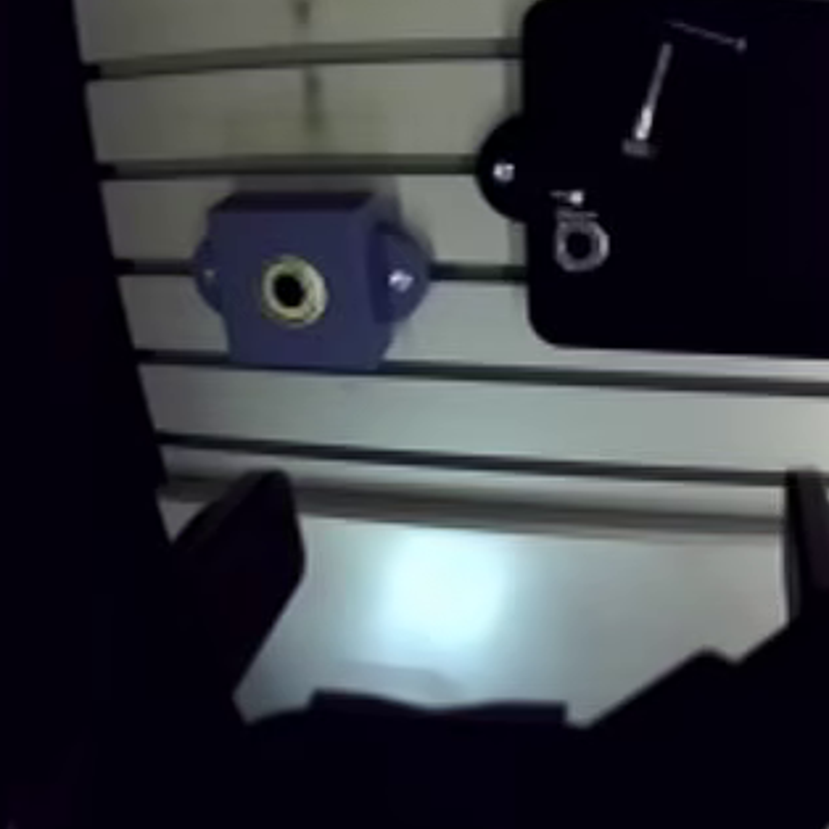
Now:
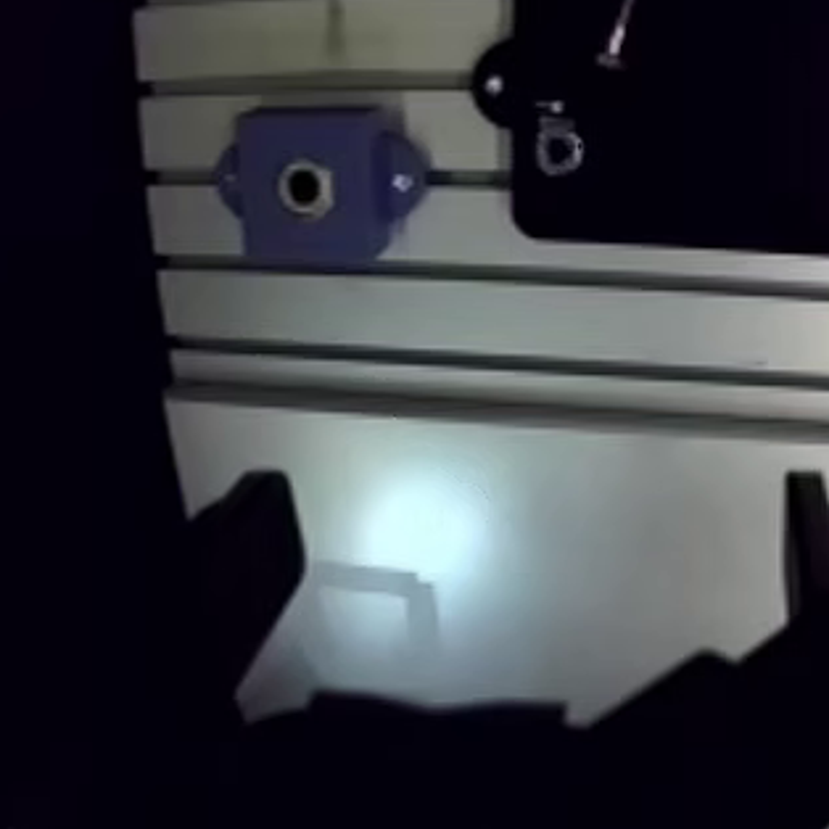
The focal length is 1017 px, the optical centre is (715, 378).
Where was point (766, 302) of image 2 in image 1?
[817, 402]
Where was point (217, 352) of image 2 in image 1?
[210, 450]
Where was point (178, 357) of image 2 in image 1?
[168, 454]
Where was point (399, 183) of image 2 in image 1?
[398, 281]
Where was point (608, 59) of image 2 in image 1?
[636, 146]
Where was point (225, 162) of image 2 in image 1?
[202, 255]
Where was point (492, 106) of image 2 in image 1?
[501, 196]
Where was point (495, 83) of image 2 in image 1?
[503, 170]
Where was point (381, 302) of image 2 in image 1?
[384, 402]
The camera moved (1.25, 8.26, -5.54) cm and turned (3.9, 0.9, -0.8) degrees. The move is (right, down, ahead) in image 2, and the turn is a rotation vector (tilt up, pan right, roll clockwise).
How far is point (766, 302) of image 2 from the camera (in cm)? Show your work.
In image 1: (817, 402)
Lens distortion: small
Without the rotation = (817, 402) rotated by (-3.9, -0.9, 0.8) degrees = (800, 473)
Shift in y = 473 - 302 = 171 px
Pixels from centre = 473 - 378 = 95 px
Depth = (focal length * move down - pixels from centre * move ahead) / shift = (1017 * 8.26 - 95 * (-5.54)) / 171 = (8400.42 - (-526.3)) / 171 = 8926.72 / 171 = 52.2 cm
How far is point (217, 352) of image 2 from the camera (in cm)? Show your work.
In image 1: (210, 450)
Lens distortion: too large to triangulate
Depth: about 53.9 cm
